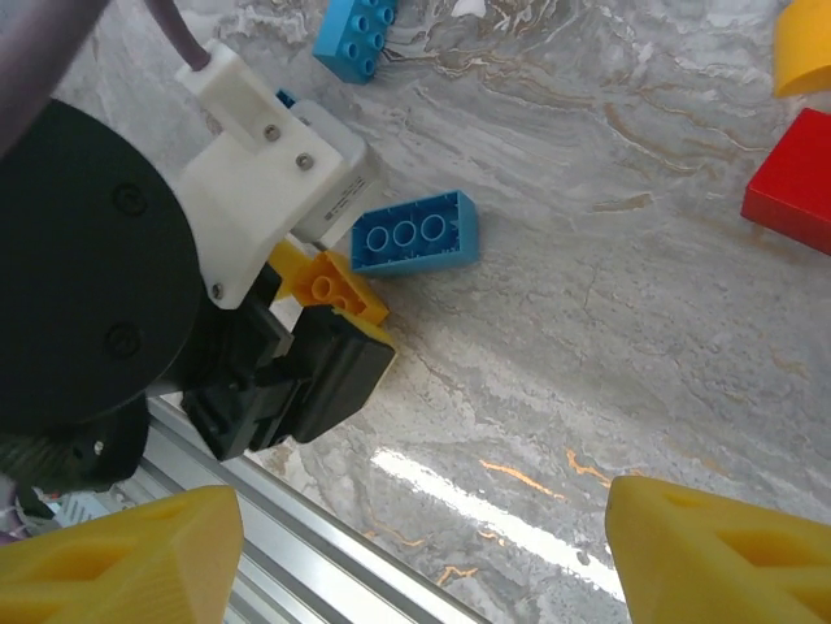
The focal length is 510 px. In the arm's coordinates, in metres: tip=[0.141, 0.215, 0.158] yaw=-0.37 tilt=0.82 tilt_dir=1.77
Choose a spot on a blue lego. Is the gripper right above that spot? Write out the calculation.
Blue lego: at (425, 234)
Where the gripper would land: (593, 455)
Offset right in the picture ≈ -0.064 m
Offset up in the picture ≈ 0.104 m
Picture right, in the arm's axes = (cos(yaw), sin(yaw)) = (cos(-0.37), sin(-0.37)) = (0.932, -0.362)
Picture up, in the arm's axes = (-sin(yaw), cos(yaw)) = (0.362, 0.932)
Move = offset right × picture right + offset up × picture up = -0.064 × (0.932, -0.362) + 0.104 × (0.362, 0.932) = (-0.022, 0.120) m
New position = tip + move = (0.141, 0.215) + (-0.022, 0.120) = (0.119, 0.335) m
Distance to move = √((-0.022)² + 0.120²) = 0.122 m
Lined up (within 0.02 m)? 0.122 ≥ 0.02, so no
